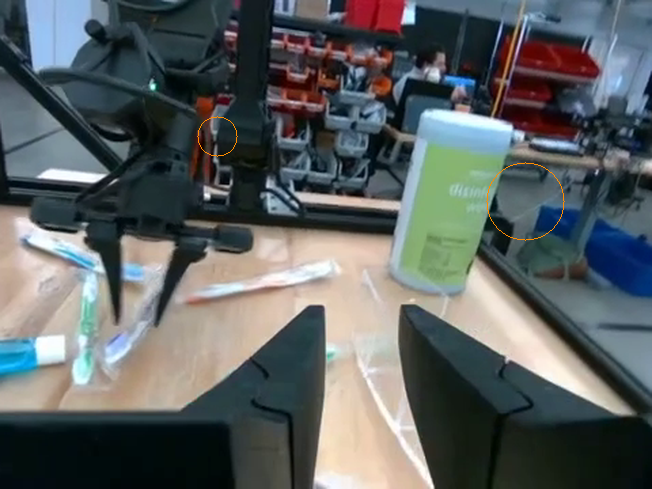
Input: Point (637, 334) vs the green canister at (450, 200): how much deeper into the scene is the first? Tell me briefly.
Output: Looks like 1.74 m.
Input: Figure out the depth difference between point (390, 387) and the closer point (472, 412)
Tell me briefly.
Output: Approximately 0.33 m.
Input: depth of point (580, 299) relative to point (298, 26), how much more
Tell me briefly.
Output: Approximately 0.51 m.
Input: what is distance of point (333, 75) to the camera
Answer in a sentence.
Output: The depth is 2.17 m.
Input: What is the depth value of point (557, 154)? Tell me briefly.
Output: Approximately 2.38 m.
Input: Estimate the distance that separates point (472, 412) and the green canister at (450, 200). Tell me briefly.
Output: Looks like 0.46 m.
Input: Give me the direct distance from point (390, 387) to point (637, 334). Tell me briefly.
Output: Looks like 2.43 m.
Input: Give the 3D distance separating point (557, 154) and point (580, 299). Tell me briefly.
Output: Roughly 0.84 m.
